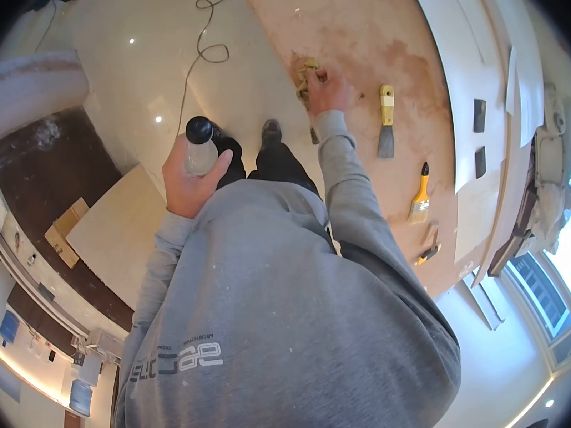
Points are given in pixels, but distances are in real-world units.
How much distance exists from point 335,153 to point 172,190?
27.8 centimetres

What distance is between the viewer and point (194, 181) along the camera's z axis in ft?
0.982

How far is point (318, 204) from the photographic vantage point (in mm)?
489

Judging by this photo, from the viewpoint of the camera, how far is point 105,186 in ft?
3.565

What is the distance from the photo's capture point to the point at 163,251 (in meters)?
0.311

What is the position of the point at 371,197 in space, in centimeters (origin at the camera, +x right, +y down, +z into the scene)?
(14.8, -2.9, 35.7)

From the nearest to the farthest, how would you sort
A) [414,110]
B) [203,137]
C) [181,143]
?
[203,137]
[181,143]
[414,110]

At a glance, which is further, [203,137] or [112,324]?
[112,324]

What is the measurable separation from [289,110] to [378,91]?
806 mm

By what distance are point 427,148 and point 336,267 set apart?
0.509 metres

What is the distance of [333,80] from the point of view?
35.3 centimetres

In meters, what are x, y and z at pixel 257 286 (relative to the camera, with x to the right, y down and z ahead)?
(-0.033, 0.084, 0.244)

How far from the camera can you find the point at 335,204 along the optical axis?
361mm

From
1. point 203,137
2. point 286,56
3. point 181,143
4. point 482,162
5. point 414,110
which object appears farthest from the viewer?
point 482,162

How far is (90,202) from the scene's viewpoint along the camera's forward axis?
0.990 m

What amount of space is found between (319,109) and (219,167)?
0.215m

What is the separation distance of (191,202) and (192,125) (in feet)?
0.420

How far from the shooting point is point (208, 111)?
1095 mm

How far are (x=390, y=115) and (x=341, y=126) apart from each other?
176 mm

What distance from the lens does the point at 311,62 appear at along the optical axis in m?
0.383

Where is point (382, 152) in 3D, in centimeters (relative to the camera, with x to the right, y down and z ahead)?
(25.3, -16.4, 51.4)

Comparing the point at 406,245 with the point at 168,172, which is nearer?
the point at 168,172

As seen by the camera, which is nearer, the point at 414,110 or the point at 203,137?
the point at 203,137
